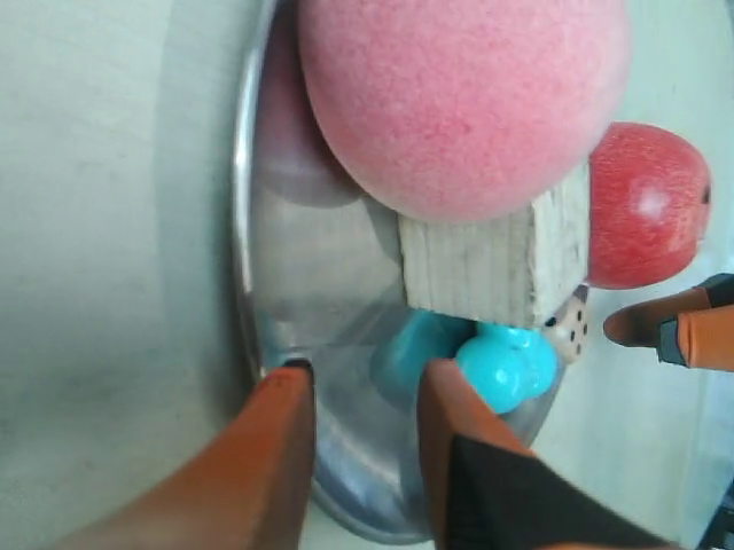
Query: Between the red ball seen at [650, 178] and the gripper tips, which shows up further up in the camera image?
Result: In the camera image, the red ball seen at [650, 178] appears further up.
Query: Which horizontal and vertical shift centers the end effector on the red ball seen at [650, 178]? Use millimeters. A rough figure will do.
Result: I'd say 117 millimeters right and 17 millimeters up.
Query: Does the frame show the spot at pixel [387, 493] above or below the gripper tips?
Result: The spot at pixel [387, 493] appears below the gripper tips in the frame.
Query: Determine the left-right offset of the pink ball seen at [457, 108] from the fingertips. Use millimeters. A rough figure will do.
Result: 17 millimeters right.
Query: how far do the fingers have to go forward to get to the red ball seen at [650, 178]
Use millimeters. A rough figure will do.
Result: Roughly 132 millimeters.
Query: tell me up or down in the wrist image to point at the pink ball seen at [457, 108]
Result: The answer is up.
